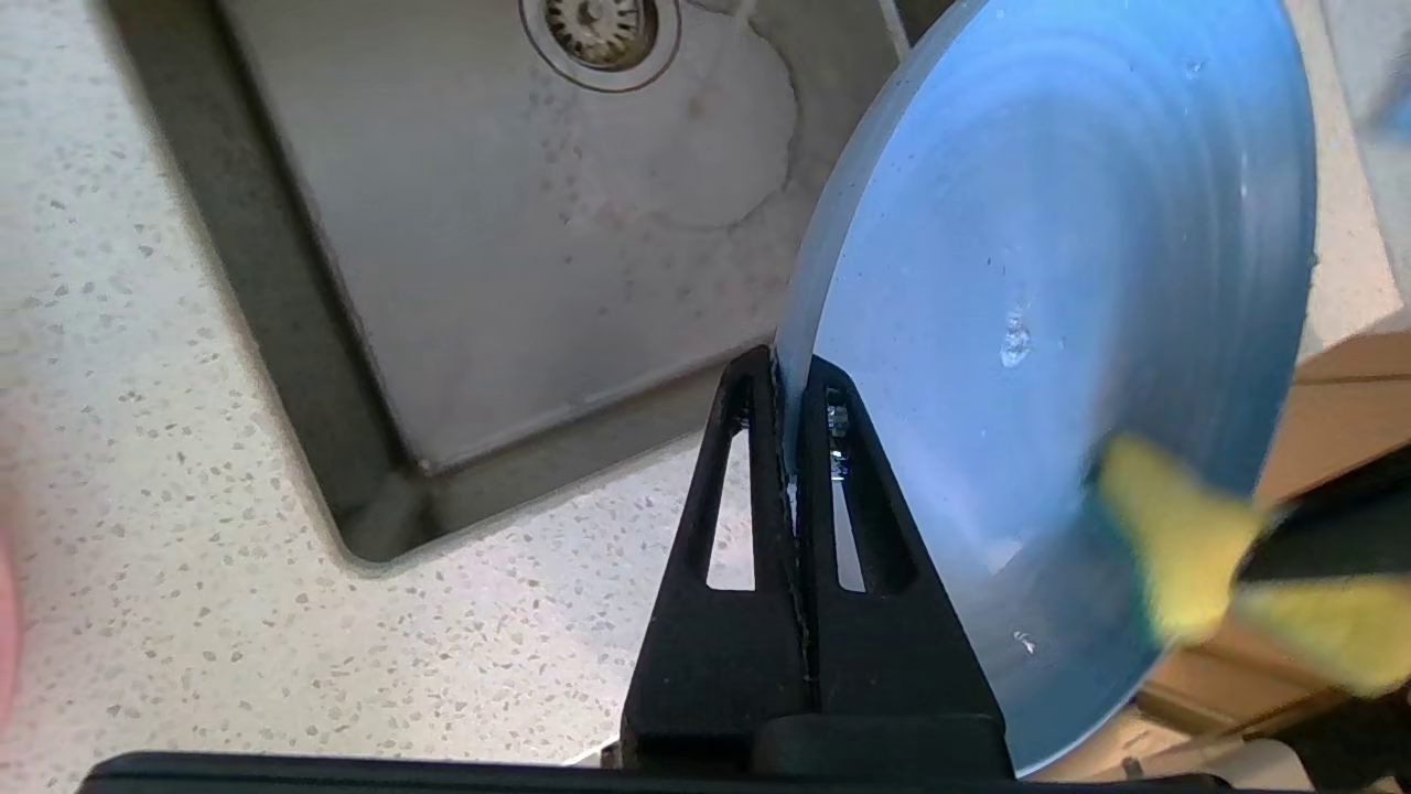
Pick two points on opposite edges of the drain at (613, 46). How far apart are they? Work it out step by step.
True size ≈ 11.2 cm
Edges: (534, 46), (677, 46)
Apparent size = 677 - 534 = 143 px
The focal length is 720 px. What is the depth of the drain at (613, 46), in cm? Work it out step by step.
Distance = focal length * true size / apparent size = 720 * 11.2 / 143 = 56.4 cm
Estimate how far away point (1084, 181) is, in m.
0.18
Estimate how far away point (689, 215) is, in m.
0.56
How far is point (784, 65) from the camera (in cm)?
60.1
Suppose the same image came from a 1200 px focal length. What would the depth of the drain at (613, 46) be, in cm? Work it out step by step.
Distance = focal length * true size / apparent size = 1200 * 11.2 / 143 = 94.0 cm
